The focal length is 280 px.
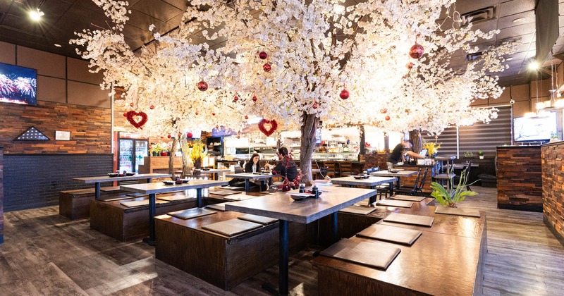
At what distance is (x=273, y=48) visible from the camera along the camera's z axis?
3.33m

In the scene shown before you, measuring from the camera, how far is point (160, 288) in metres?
2.63

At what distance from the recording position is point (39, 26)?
236 inches

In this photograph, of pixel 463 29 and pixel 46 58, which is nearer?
pixel 463 29

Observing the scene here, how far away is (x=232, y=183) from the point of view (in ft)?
23.9

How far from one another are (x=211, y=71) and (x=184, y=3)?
2.20 m

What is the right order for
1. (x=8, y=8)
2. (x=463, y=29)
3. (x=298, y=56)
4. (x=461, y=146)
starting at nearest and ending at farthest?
(x=298, y=56), (x=463, y=29), (x=8, y=8), (x=461, y=146)

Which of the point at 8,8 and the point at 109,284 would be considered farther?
the point at 8,8

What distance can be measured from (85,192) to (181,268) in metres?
4.21

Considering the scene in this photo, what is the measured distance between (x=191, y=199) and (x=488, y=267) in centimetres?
437

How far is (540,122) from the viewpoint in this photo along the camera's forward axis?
7504 millimetres

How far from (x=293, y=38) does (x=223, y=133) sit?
40.9 ft

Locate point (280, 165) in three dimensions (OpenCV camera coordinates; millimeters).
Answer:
(-22, 360, 5863)

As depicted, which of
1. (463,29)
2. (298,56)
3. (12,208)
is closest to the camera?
(298,56)

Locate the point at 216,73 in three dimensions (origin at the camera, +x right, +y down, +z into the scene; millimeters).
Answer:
(-906, -1022, 3861)

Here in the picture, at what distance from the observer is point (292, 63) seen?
133 inches

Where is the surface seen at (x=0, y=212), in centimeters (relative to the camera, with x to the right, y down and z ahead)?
(-405, 93, 404)

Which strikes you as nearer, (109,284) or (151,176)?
(109,284)

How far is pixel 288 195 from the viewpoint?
9.86 feet

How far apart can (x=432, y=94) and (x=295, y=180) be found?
619 centimetres

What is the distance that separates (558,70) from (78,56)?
13.9 metres

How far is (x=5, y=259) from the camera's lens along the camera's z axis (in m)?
3.42

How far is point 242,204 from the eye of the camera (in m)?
2.48
